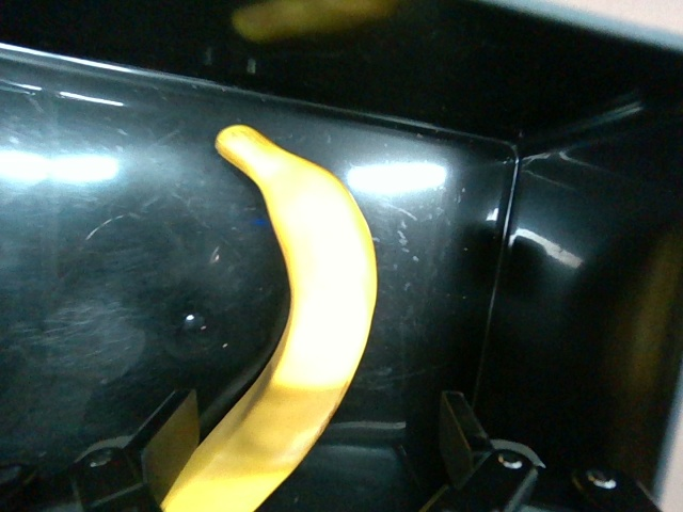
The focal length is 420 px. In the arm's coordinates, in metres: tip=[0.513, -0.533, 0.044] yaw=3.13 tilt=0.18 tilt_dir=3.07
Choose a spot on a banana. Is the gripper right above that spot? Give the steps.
Banana: at (321, 288)
Where the gripper would land: (318, 413)
Error right in the image: about 0.003 m
Error up in the image: about 0.050 m
Image right, in the arm's axes = (cos(yaw), sin(yaw)) = (cos(3.13), sin(3.13)) = (-1.000, 0.012)
Image up, in the arm's axes = (-sin(yaw), cos(yaw)) = (-0.012, -1.000)
Move = error right * image right + error up * image up = 0.003 * (-1.000, 0.012) + 0.050 * (-0.012, -1.000) = (-0.004, -0.050) m
Goal = tip + move = (0.513, -0.533) + (-0.004, -0.050) = (0.509, -0.583) m
Distance to move = sqrt((-0.004)^2 + (-0.050)^2) = 0.050 m
Lined up (within 0.02 m)? 0.050 >= 0.02, so no
